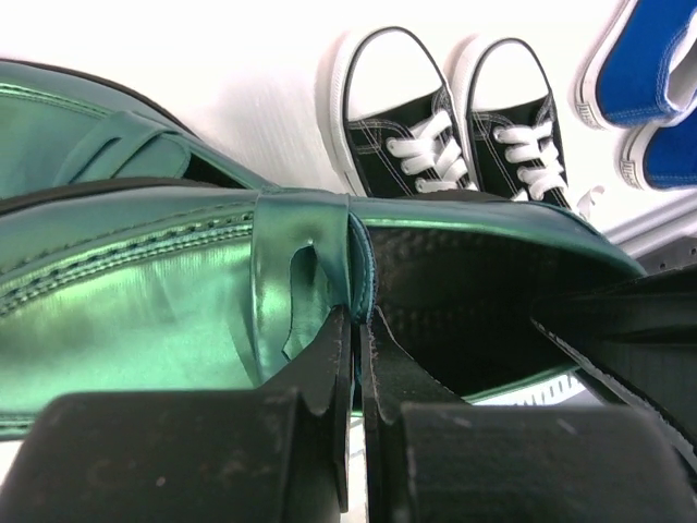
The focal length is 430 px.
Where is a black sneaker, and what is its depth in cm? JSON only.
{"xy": [395, 133], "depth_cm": 28.5}
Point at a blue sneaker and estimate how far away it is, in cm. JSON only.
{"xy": [637, 78], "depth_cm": 31.5}
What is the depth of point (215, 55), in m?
0.286
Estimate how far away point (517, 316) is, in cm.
19.9
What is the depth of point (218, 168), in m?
0.234
